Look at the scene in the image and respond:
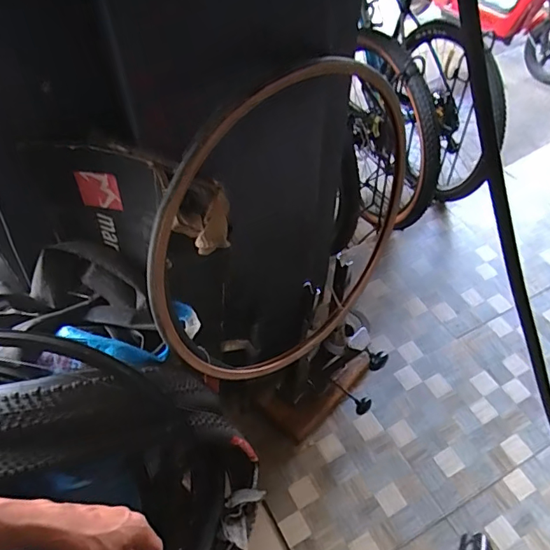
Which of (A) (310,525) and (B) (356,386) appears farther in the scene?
(B) (356,386)

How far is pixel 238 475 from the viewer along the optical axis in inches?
42.28

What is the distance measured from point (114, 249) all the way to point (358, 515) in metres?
0.924

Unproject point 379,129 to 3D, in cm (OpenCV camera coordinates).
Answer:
(35.4, -49.6, 165.1)

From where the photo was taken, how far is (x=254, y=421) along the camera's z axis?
138.8 cm

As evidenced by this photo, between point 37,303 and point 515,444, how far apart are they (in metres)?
1.291

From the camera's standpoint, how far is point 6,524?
43.5 cm

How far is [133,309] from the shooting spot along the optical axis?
88.1cm

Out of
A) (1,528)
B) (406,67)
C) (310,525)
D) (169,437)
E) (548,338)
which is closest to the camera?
(1,528)

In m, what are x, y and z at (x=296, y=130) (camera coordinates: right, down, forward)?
(0.043, -0.283, 0.948)

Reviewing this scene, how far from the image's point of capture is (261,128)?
86.8 centimetres

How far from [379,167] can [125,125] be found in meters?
1.087

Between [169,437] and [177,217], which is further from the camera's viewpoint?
[169,437]

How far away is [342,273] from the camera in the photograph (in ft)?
3.724

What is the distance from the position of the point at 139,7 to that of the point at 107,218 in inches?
13.79

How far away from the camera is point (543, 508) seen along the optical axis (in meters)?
1.275

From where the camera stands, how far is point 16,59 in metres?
0.756

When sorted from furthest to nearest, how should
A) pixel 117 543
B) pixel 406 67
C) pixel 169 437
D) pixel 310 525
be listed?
pixel 406 67
pixel 310 525
pixel 169 437
pixel 117 543

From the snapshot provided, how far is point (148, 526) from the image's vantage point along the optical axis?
53.0 cm

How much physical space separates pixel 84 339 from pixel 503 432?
3.912ft

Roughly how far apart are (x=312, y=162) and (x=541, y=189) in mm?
1378

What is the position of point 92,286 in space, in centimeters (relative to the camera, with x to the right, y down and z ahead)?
(-33.4, 2.0, 88.9)

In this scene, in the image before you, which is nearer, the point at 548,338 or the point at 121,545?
the point at 121,545
